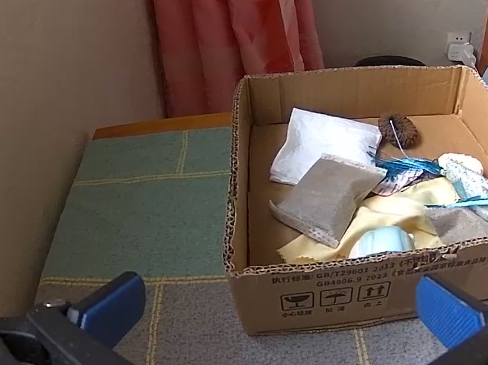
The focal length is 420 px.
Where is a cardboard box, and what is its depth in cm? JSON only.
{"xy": [455, 113], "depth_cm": 45.3}
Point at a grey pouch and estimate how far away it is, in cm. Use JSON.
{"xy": [321, 204], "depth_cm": 31.7}
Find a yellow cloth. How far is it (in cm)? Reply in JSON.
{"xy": [402, 209], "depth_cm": 31.1}
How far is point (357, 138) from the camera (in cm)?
39.3
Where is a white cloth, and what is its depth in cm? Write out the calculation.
Pixel: (315, 133)
Endpoints: (283, 144), (375, 164)
Span in pixels = sqrt((375 - 283)^2 + (164 - 144)^2) = 94 px
Real span ≈ 8.8 cm
Distance = focal length * real span / span in pixels = 420 * 8.8 / 94 = 39.3 cm
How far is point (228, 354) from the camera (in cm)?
26.6
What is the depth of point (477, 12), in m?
1.18
